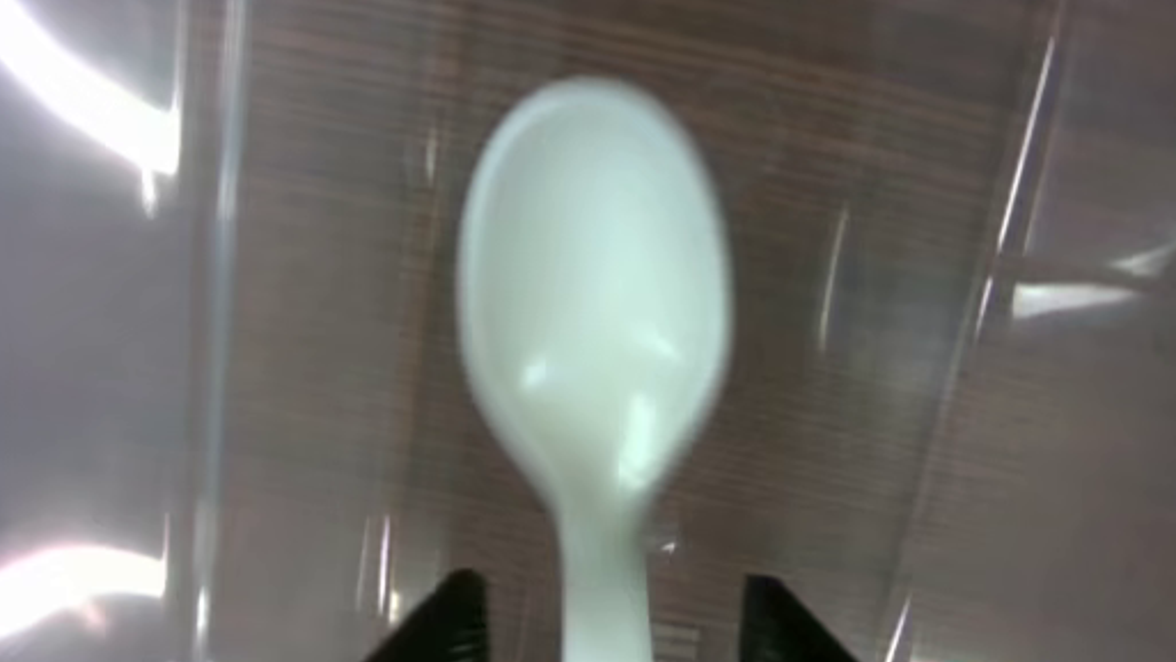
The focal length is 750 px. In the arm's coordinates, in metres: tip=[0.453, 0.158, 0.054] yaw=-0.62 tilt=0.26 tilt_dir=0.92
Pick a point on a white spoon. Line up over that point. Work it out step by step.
White spoon: at (590, 255)
Where the gripper would land: (610, 472)
Gap right in the image: about -0.003 m
Gap up in the image: about 0.042 m
Image right, in the arm's axes = (cos(yaw), sin(yaw)) = (cos(-0.62), sin(-0.62)) = (0.814, -0.581)
Image up, in the arm's axes = (-sin(yaw), cos(yaw)) = (0.581, 0.814)
Move = gap right * image right + gap up * image up = -0.003 * (0.814, -0.581) + 0.042 * (0.581, 0.814) = (0.022, 0.036) m
New position = tip + move = (0.453, 0.158) + (0.022, 0.036) = (0.475, 0.194) m
Length of the move = sqrt(0.022^2 + 0.036^2) = 0.042 m
Lined up to begin with (within 0.02 m)? 0.042 >= 0.02, so no
